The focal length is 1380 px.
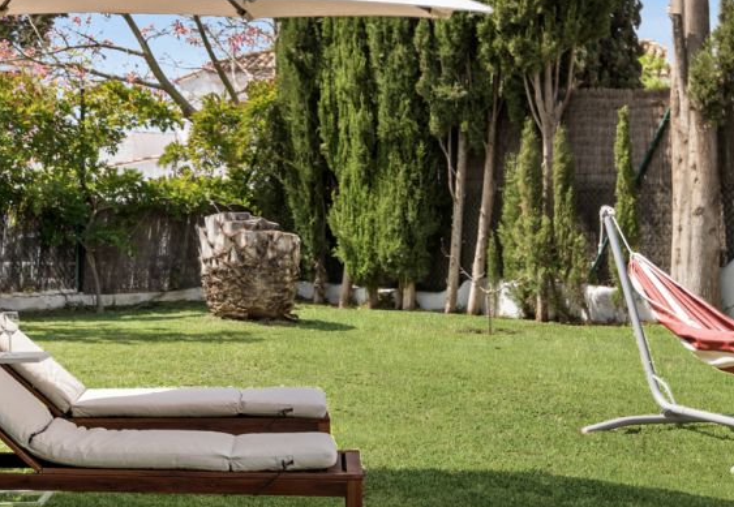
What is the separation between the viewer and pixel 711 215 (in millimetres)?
14036

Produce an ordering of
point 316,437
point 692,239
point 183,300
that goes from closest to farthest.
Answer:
point 316,437, point 692,239, point 183,300

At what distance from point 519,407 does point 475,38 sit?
6911mm

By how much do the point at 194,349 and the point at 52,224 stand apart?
475cm

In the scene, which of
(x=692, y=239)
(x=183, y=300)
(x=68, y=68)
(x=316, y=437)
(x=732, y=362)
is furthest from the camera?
(x=68, y=68)

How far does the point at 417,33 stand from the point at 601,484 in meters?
9.21

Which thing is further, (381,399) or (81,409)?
(381,399)

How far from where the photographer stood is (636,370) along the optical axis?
36.0 feet

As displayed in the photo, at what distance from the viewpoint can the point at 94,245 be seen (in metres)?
15.8

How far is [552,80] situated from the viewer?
1477 centimetres

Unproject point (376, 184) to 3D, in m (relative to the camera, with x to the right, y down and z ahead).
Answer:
(0.10, -0.80, 15.95)

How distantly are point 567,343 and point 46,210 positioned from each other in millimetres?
6319

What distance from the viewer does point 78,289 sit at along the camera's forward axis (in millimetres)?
16087

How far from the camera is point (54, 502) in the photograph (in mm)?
6138

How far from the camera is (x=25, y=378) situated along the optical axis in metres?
6.05

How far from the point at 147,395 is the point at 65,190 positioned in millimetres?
9615

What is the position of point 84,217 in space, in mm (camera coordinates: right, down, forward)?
(-3221, -413, 15638)

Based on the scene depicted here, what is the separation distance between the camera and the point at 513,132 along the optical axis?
15222mm

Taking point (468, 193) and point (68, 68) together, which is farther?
point (68, 68)

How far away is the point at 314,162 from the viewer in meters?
16.6

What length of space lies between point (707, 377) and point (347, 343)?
3.26 meters

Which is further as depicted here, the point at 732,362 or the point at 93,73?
the point at 93,73

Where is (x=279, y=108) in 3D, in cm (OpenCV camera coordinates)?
(-108, -179, 1701)
